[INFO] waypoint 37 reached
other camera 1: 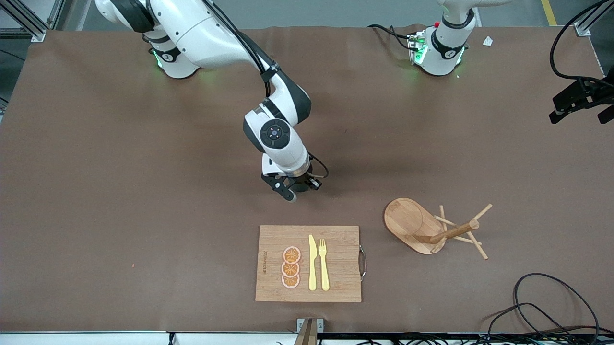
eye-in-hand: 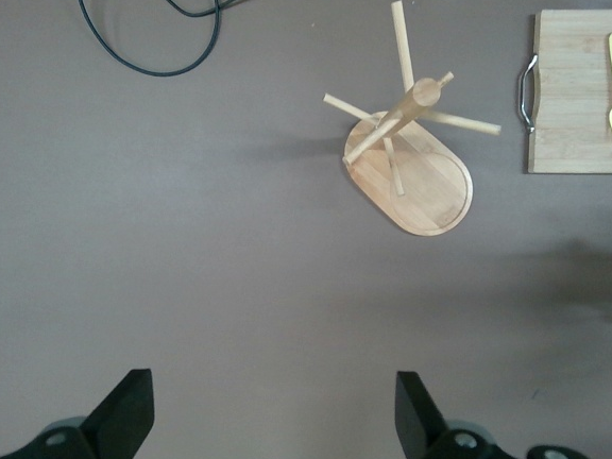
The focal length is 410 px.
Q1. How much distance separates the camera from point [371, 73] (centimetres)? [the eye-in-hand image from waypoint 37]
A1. 63.5 centimeters or so.

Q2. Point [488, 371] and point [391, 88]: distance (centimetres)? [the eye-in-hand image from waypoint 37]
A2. My estimate is 47.6 centimeters.

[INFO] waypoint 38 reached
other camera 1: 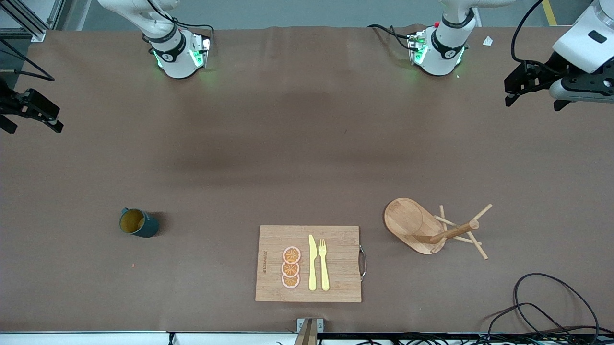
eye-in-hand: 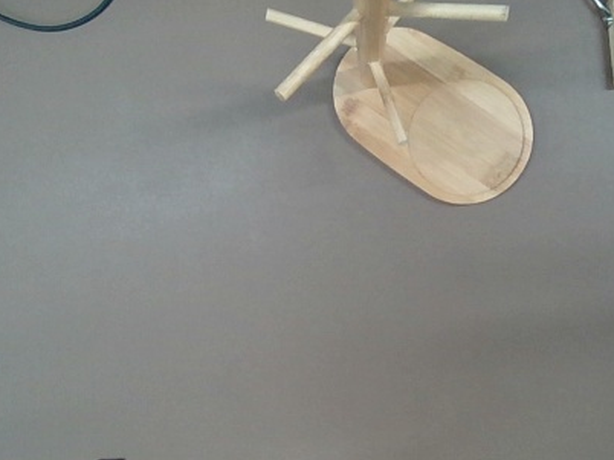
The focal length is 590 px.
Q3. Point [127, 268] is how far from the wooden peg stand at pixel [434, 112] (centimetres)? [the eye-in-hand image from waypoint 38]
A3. Just about 37.1 centimeters.

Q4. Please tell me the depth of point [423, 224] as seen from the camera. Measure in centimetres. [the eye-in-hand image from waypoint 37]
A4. Its depth is about 64.1 centimeters.

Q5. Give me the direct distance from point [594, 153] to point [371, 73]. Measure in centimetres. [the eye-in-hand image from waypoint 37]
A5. 36.0 centimeters or so.

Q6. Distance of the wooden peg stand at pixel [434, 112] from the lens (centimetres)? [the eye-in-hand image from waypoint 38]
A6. 61.2 centimeters.

